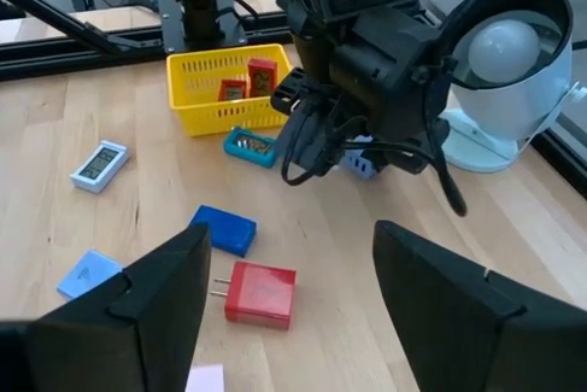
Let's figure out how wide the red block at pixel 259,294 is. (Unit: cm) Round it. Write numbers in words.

five centimetres

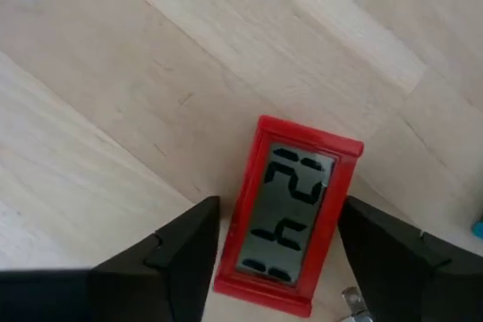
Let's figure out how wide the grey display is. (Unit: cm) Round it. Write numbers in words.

two centimetres

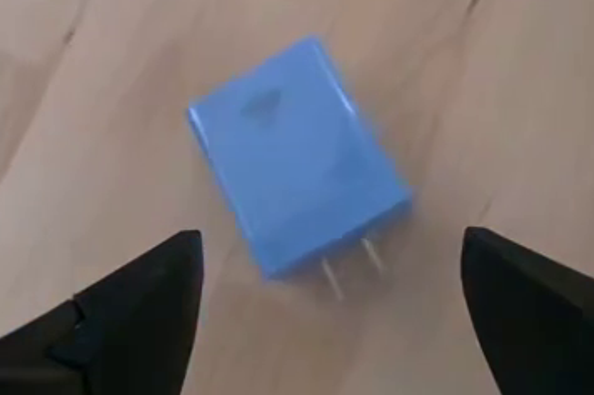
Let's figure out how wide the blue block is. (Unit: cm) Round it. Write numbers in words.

four centimetres

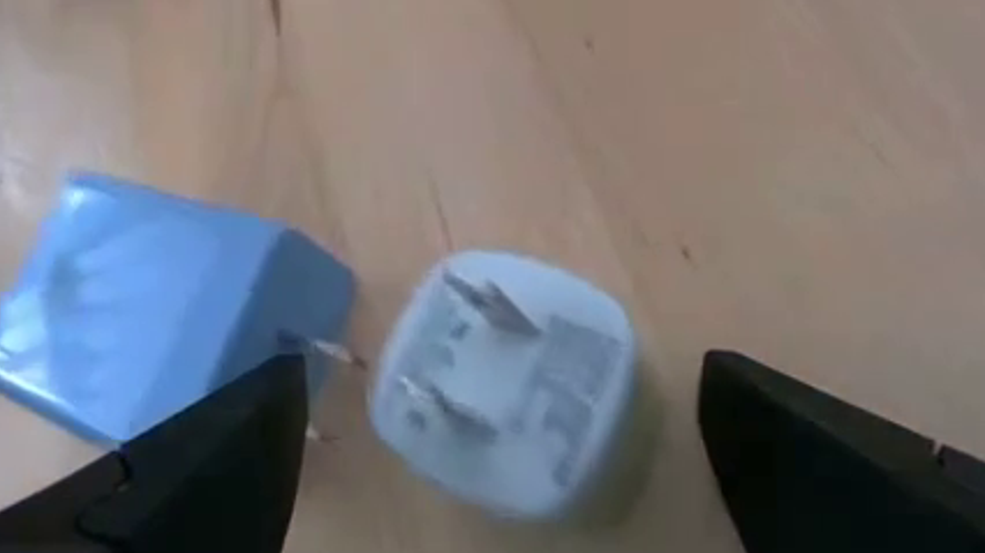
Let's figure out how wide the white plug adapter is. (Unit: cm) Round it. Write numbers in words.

three centimetres

